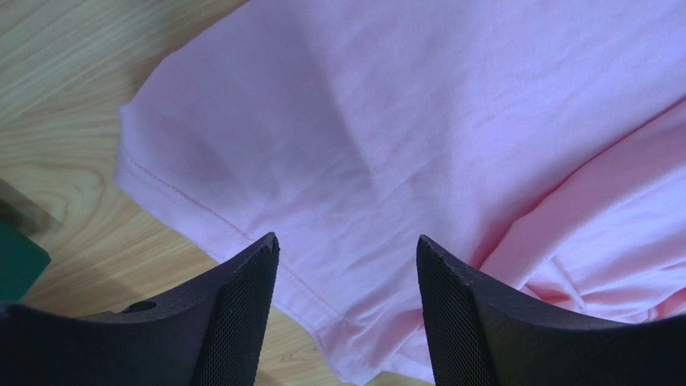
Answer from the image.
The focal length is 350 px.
Operator: Does the green folder appear on the left or right relative to the tool tip?
Robot: The green folder is positioned to the gripper's left.
Operator: Along the gripper's pointing direction, how far is the fingertip plane from the pink cloth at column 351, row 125? Answer in millimetres.
Robot: For the fingertips to be even with the pink cloth, the arm must advance 37 mm.
Operator: What's the lateral misalignment of the pink cloth relative to the jaws? Answer in millimetres.
Robot: The off-center distance of the pink cloth from the gripper centerline is 2 mm right.
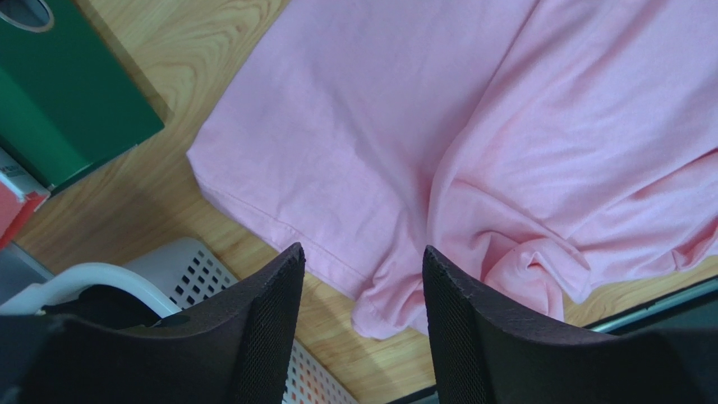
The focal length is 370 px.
Operator: Does the pink cloth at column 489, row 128 appear on the left or right relative to the tool tip?
Robot: The pink cloth is positioned to the gripper's right.
Operator: Along the gripper's pointing direction, how far is the fingertip plane from the pink cloth? Answer in millimetres.
Robot: For the fingertips to be even with the pink cloth, the arm must advance 119 mm.
Operator: What's the lateral misalignment of the green binder relative to the jaws? Answer in millimetres.
Robot: The off-center distance of the green binder from the gripper centerline is 164 mm left.
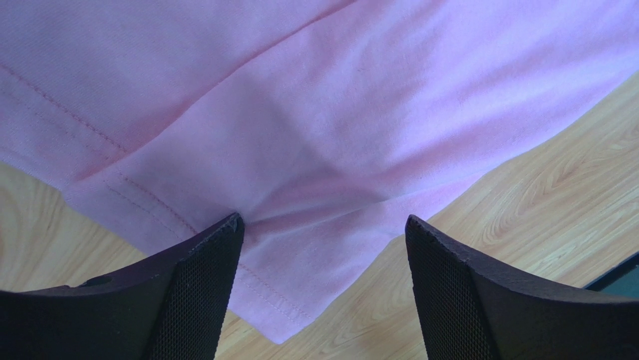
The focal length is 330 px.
Operator: Along the gripper's pointing direction, how far is the fingertip plane from the pink t-shirt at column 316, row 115? Answer in millimetres.
Robot: For the fingertips to be even with the pink t-shirt, the arm must advance 23 mm.
Operator: What's the lateral misalignment of the pink t-shirt relative to the jaws? Answer in millimetres.
Robot: The off-center distance of the pink t-shirt from the gripper centerline is 3 mm left.
